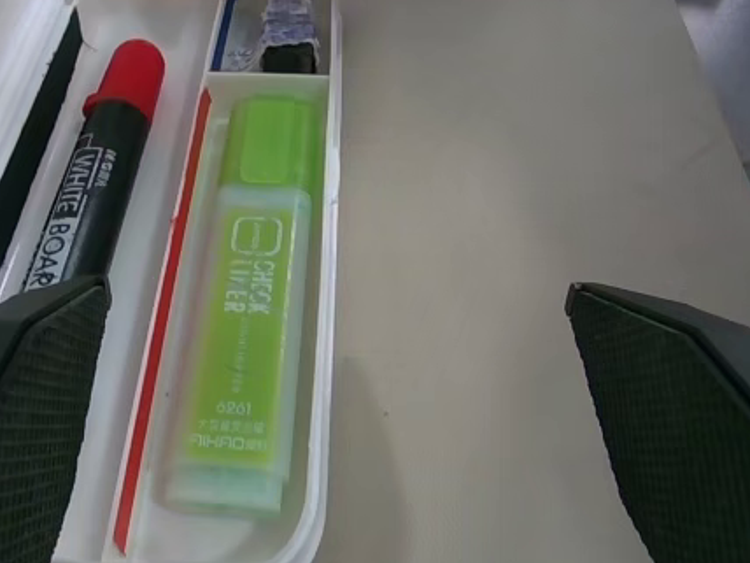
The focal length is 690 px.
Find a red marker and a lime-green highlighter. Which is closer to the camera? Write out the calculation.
Red marker: pixel (77, 241), depth: about 16.8 cm
Lime-green highlighter: pixel (230, 460), depth: about 13.7 cm
Depths: 13.7 < 16.8
Closer to the camera: lime-green highlighter
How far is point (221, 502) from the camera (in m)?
0.134
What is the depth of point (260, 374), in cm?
14.6
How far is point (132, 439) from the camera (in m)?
0.141
